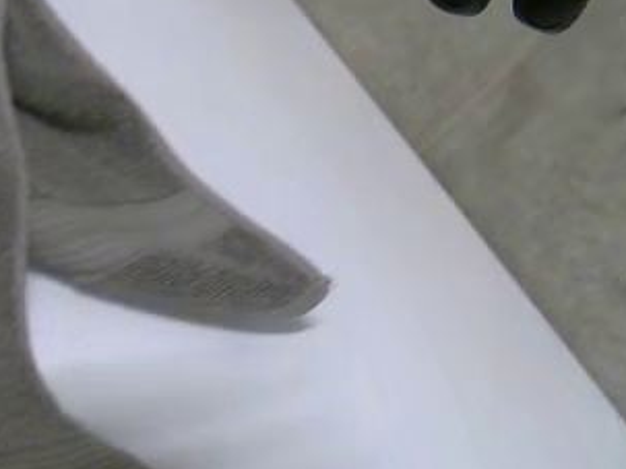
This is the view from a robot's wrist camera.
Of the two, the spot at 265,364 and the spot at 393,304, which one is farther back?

spot at 393,304

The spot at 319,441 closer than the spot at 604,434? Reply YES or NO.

YES

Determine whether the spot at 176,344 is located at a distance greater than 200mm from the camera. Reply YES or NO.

YES

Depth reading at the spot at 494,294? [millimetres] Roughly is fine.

656

